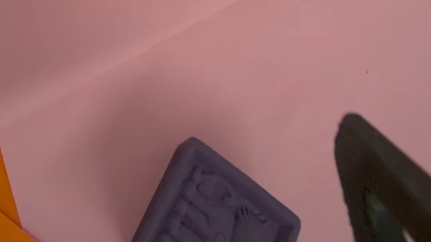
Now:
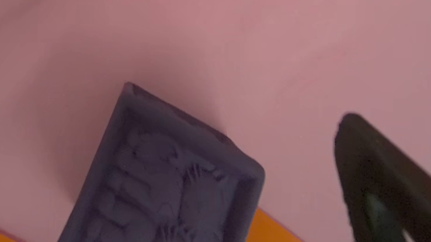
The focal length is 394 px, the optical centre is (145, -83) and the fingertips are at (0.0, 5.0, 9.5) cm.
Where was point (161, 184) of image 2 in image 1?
[217, 216]
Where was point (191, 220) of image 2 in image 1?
out of view
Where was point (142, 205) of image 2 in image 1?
[202, 232]
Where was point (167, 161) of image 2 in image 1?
[222, 200]
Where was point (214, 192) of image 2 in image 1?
[259, 231]
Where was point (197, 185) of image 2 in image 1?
[246, 223]
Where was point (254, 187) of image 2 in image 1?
[292, 233]
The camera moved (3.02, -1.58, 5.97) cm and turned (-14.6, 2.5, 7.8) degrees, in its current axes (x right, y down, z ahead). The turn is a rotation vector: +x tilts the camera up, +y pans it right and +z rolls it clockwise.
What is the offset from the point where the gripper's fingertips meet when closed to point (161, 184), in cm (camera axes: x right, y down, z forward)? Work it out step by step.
Same point in image 1: (217, 216)
Lens distortion: small
With the camera's turn undone = (217, 216) rotated by (14.6, -2.5, -7.8) degrees = (219, 70)
Shift in y = 70 - 184 = -114 px
Pixels from centre = 70 - (-83) = 153 px
Depth = (focal length * move down - pixels from centre * move ahead) / shift = (394 * (-1.58) - 153 * 5.97) / (-114) = (-622.52 - 913.41) / (-114) = -1535.93 / (-114) = 13.5 cm
Right of the camera ~ 0.6 cm
Down from the camera ~ 8.6 cm
From the fingertips = (right, down, depth) - fingertips = (0.6, 8.6, 13.5) - (0.0, 5.0, 9.5) = (0.6, 3.6, 4.0) cm
Between the fingers? no
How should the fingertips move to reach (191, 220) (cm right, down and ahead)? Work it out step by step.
Same point in image 1: out of view, so can't triangulate
Depth ~ 12.9 cm
Right of the camera ~ 1.5 cm
Down from the camera ~ 9.3 cm
From the fingertips = (right, down, depth) - fingertips = (1.5, 9.3, 12.9) - (0.0, 5.0, 9.5) = (1.5, 4.3, 3.4) cm
Between the fingers? no
